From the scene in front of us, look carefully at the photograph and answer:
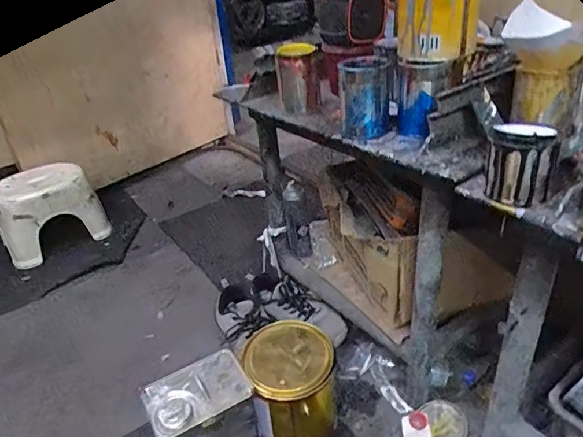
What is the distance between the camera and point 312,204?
104.0 cm

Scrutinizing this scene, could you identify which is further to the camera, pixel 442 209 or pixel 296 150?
pixel 296 150

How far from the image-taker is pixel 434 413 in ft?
2.83

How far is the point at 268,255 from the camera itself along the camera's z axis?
3.619ft

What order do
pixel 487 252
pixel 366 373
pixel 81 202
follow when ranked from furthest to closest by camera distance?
pixel 81 202 → pixel 366 373 → pixel 487 252

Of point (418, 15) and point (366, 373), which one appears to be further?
point (366, 373)

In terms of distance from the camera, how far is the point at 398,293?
2.683 feet

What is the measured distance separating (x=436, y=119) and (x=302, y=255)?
1.894ft

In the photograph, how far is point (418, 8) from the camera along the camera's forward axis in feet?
1.96

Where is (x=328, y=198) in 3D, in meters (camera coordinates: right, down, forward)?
(0.084, -0.045, 1.040)

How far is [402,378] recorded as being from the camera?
0.91 metres

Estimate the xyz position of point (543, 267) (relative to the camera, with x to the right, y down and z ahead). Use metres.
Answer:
(0.314, 0.061, 0.569)

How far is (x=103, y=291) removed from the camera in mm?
1303

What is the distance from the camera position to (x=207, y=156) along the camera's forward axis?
80.95 inches

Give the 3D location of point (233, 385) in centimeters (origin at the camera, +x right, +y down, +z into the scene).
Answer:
(-9.1, 26.1, 71.4)

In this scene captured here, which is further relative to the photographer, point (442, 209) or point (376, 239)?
point (376, 239)

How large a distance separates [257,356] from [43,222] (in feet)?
3.24

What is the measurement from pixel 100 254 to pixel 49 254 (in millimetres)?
154

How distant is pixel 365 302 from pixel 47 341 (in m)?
0.89

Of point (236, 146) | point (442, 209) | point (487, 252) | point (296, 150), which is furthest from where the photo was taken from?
point (236, 146)

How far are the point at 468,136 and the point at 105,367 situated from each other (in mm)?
1052

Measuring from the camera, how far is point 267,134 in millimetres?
936

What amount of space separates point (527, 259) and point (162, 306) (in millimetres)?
928
